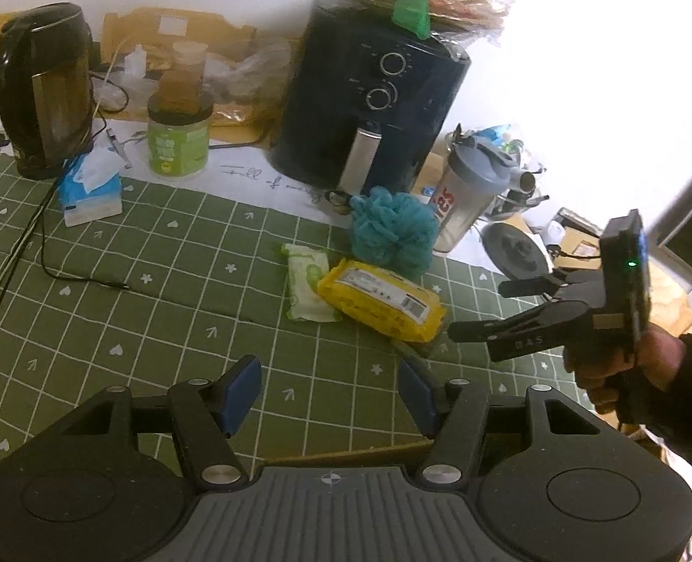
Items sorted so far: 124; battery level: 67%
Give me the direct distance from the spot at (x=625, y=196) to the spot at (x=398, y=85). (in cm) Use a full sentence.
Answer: The distance separating the spot at (x=625, y=196) and the spot at (x=398, y=85) is roughly 92.5cm.
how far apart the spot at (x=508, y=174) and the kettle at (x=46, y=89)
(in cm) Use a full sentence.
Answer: From the spot at (x=508, y=174) to the kettle at (x=46, y=89) it is 66.2cm.
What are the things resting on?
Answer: A table with a checked cloth
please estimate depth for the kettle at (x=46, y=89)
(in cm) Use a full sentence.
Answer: The kettle at (x=46, y=89) appears at a camera distance of 33.9cm.
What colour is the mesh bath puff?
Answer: Teal
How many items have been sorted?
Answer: So far, 124 items have been sorted.
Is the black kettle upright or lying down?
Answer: Upright
